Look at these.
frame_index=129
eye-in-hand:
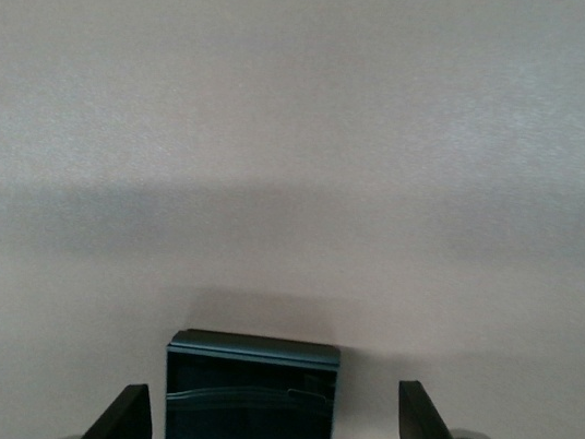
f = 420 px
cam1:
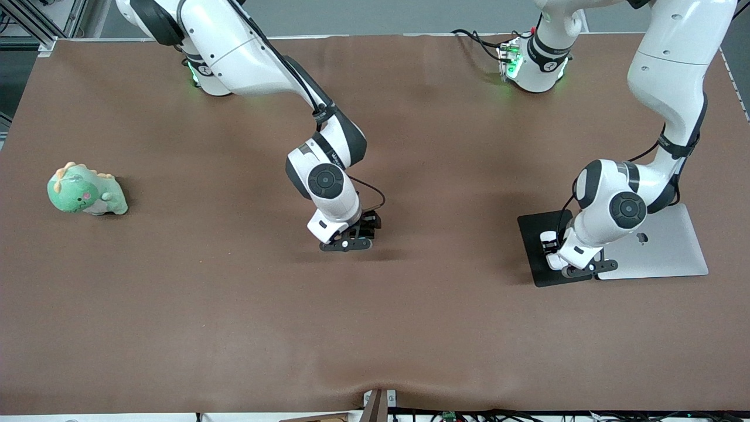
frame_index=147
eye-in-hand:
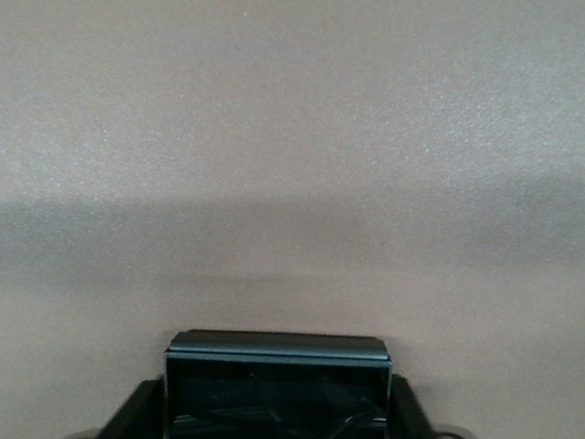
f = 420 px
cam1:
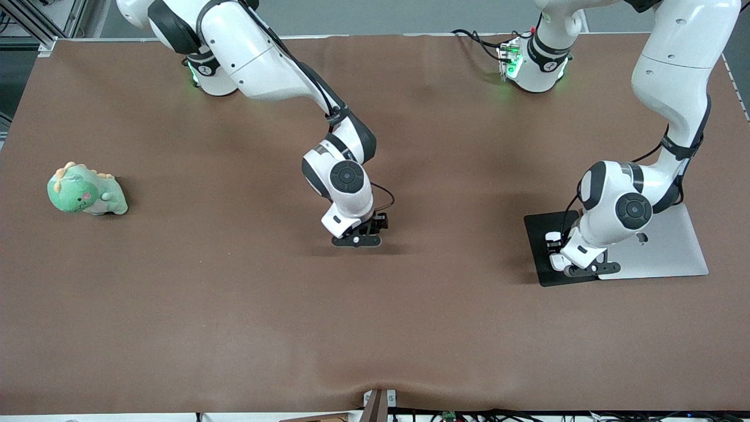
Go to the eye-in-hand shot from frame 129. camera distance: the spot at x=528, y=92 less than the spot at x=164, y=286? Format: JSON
{"estimate": true}
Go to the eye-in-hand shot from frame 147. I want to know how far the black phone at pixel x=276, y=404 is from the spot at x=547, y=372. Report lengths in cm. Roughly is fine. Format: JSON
{"estimate_cm": 9}
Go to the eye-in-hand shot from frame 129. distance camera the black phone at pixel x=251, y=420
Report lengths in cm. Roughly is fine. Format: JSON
{"estimate_cm": 17}
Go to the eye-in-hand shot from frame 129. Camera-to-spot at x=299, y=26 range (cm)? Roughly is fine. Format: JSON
{"estimate_cm": 17}
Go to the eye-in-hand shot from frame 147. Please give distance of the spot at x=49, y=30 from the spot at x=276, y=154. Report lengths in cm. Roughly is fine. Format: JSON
{"estimate_cm": 8}
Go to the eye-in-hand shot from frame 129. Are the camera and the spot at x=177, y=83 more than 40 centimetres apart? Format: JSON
{"estimate": false}
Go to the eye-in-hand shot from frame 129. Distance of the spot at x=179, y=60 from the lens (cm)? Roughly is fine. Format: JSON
{"estimate_cm": 17}
